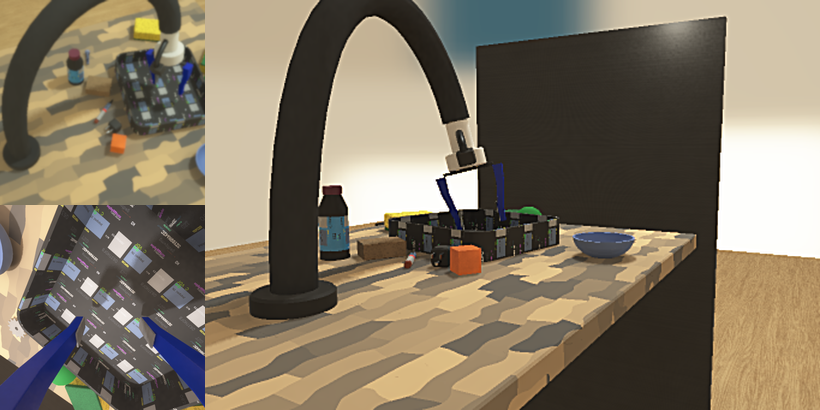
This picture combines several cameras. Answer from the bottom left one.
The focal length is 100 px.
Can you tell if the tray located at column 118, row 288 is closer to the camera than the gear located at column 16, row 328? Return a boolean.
True

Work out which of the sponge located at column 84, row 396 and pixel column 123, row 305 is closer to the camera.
Pixel column 123, row 305.

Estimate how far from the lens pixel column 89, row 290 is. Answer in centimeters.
15.2 centimeters.

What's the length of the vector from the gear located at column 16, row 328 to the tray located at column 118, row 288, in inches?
9.5 inches.

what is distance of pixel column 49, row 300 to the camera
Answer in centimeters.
17.7 centimeters.

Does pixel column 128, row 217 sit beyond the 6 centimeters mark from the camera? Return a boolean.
True

